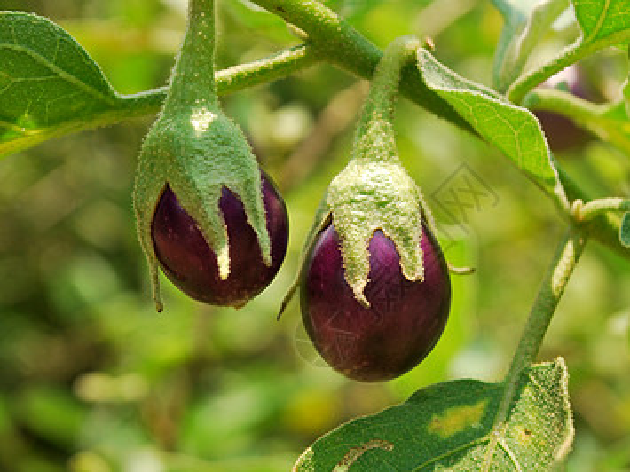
Physically, the plant stem at (545, 304) is about 5.2 cm in length.
Taking its longest dimension, the green calyx at (378, 183) measures about 7.0 cm.
The camera sees the green leaf at (494, 119) at a depth of 42.7 cm.
To fit around the plant stem at (545, 304), the fingers should spread 0.6 cm.
The direct distance between the green leaf at (494, 119) and the dark purple fruit at (387, 313) works out to 6.0 cm.
The camera depth at the dark purple fruit at (387, 313) is 41.4 cm.
The distance from the camera to the green calyx at (378, 183) is 42.8 cm.
The dark purple fruit at (387, 313) measures 3.9 cm across.
